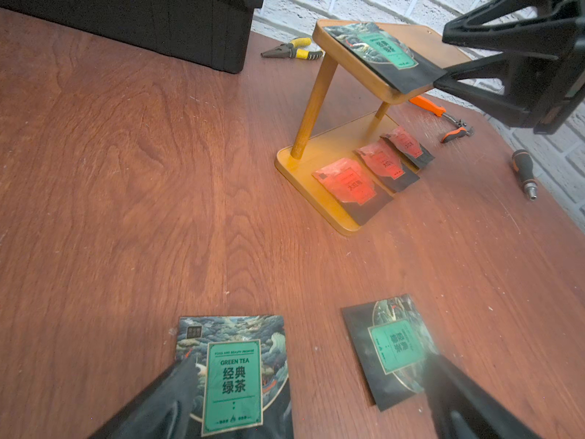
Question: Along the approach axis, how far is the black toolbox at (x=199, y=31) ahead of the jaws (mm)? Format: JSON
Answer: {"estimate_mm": 345}

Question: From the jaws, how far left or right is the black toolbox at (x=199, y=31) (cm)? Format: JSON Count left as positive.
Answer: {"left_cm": 15.2}

